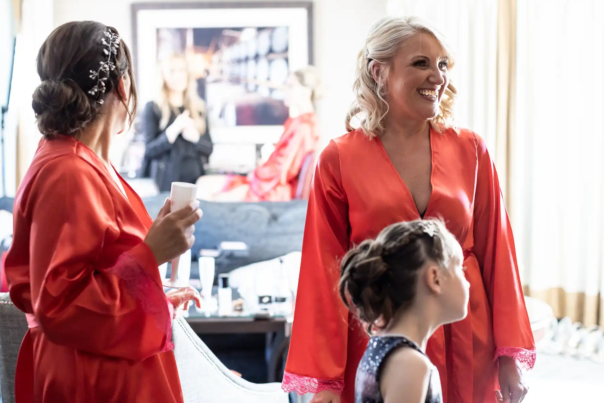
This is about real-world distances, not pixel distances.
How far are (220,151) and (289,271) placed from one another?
5.88 ft

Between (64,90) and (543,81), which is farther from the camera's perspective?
(543,81)

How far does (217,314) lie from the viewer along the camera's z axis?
3.02 meters

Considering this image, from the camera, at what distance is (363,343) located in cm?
143

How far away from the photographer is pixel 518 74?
15.4 feet

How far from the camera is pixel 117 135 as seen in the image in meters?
1.40

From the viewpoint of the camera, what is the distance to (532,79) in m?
4.73

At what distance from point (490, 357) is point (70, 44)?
41.2 inches

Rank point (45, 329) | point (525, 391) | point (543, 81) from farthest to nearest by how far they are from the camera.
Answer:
point (543, 81)
point (525, 391)
point (45, 329)

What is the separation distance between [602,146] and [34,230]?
429 centimetres

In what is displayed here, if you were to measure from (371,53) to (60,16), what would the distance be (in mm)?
4204

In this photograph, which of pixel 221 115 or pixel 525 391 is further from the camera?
pixel 221 115

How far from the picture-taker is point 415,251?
117cm

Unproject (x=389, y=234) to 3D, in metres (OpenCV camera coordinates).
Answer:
(0.16, 0.06, 1.19)

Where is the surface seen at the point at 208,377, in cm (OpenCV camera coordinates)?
(-26, 49, 188)

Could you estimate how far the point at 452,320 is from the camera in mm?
1195

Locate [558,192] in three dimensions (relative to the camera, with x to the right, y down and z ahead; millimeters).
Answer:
(1802, -61, 4686)

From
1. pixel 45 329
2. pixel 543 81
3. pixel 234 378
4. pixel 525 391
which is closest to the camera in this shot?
pixel 45 329

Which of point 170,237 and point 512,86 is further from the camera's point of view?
point 512,86

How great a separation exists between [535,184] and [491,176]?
347 cm

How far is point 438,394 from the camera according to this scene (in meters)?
1.11

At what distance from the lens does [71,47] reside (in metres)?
1.17

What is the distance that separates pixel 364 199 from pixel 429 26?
401mm
